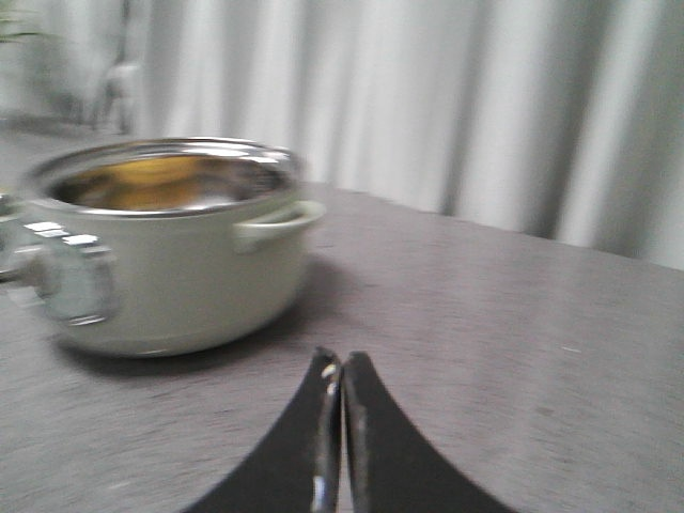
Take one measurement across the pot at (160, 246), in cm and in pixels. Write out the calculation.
Real size ≈ 22.7 cm
Opposite edges: (8, 262), (302, 233)
Size in pixels = √((302 − 8)² + (262 − 233)²) = 295 px
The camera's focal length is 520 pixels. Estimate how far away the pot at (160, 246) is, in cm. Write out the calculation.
Distance from the camera = focal length × real size / size in pixels = 520 × 22.7 / 295 = 40.0 cm
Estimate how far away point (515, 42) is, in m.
0.644
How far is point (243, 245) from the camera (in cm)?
39.4
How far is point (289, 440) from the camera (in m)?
0.079
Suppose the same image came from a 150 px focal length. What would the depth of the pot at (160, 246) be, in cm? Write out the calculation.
Distance from the camera = focal length × real size / size in pixels = 150 × 22.7 / 295 = 11.5 cm
